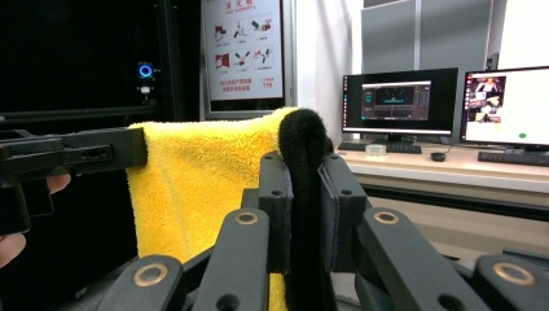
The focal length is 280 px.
<question>Let me know the depth of the black edge strip at x=302, y=195.</question>
<answer>0.1 metres</answer>
<question>Less than 2.8 metres between the lens and the spot at pixel x=339, y=104?
a. Yes b. No</question>
<answer>a</answer>
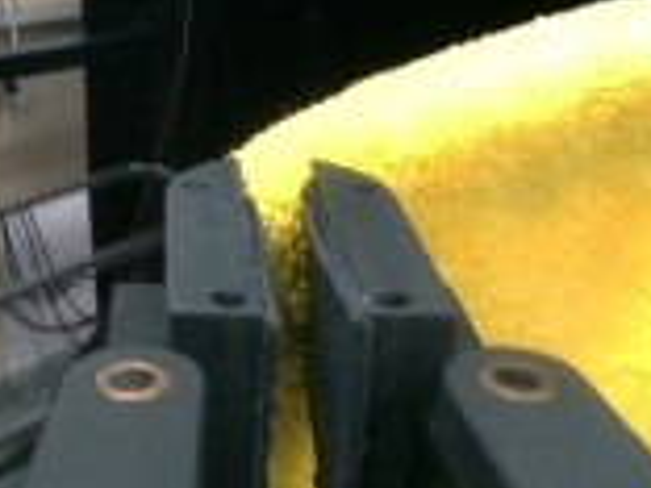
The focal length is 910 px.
<question>Let me know the depth of the spot at pixel x=644, y=348.
a. 0.4 metres b. 0.2 metres</question>
<answer>b</answer>
<question>Less than 3 metres between the lens and the spot at pixel x=419, y=52?
a. No b. Yes</question>
<answer>b</answer>
